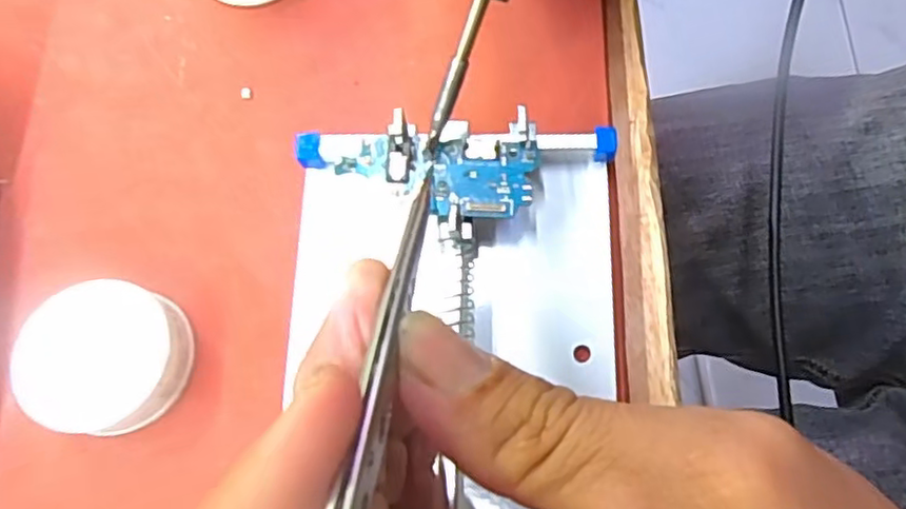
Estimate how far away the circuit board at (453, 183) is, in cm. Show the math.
Endpoints: (327, 163), (540, 163)
Actual span ≈ 5.2 cm
Span in pixels = 540 - 327 = 213 px
Focal length ≈ 680 px
Depth = focal length * actual span / span in pixels = 680 * 5.2 / 213 = 16.6 cm
